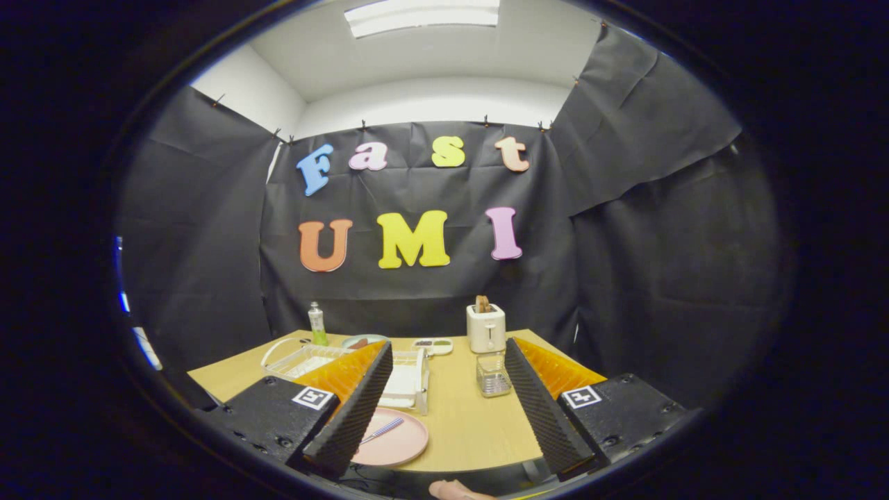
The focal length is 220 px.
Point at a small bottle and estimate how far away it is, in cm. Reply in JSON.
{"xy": [316, 317], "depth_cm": 75.0}
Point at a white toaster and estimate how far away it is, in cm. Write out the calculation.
Location: (486, 323)
Edges: (466, 329), (505, 327)
Apparent size = √((505 − 466)² + (329 − 327)²) = 39 px
True size ≈ 13.3 cm
Depth = focal length × true size / apparent size = 220 × 13.3 / 39 = 75.0 cm
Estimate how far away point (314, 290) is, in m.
1.01
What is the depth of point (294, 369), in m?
0.46
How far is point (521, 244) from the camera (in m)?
1.12
